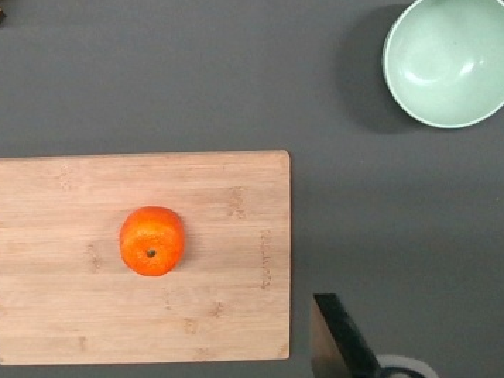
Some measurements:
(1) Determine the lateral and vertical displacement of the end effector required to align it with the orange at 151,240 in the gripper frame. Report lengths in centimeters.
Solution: To line the gripper up with the orange at 151,240 in its own frame, it should move 2.5 centimeters to the left and 8.3 centimeters down.
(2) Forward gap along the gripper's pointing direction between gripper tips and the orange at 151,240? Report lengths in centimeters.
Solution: Ignoring sideways offset, the orange at 151,240 is ahead of the fingertips along the tool axis by 36.3 centimeters.
